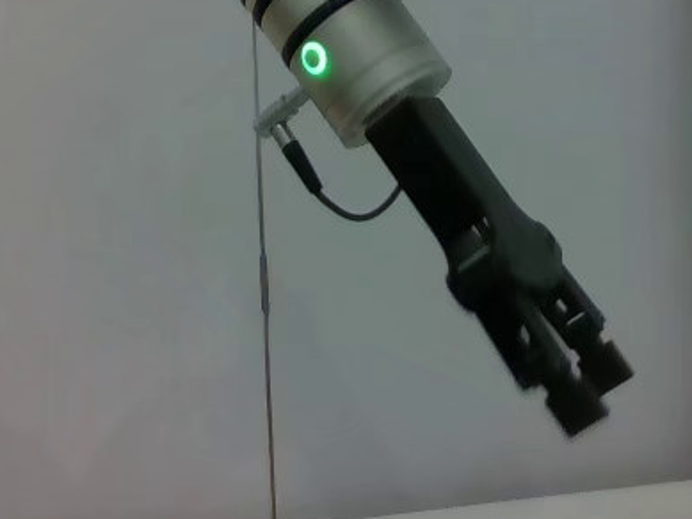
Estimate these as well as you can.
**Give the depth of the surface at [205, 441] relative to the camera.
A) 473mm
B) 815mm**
B

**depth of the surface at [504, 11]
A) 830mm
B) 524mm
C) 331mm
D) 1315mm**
A

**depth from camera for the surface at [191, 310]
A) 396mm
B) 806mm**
B

